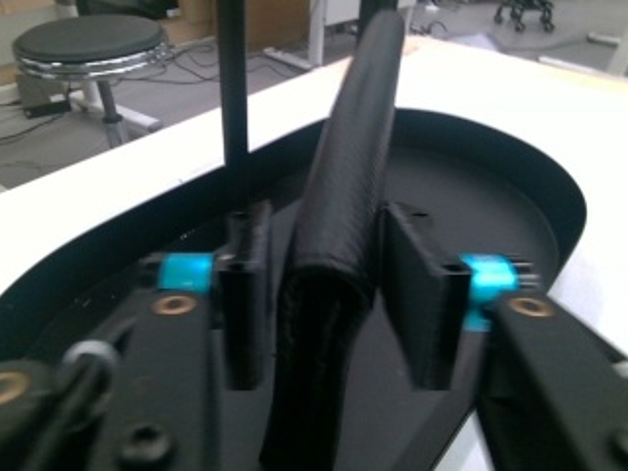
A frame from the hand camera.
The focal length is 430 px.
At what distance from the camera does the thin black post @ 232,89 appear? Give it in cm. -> 18 centimeters
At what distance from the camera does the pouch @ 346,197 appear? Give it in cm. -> 8 centimeters
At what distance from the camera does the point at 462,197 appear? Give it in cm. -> 26 centimeters
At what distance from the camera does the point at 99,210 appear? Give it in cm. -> 25 centimeters
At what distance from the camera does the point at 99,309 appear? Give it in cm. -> 18 centimeters
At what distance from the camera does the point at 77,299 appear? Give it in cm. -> 18 centimeters
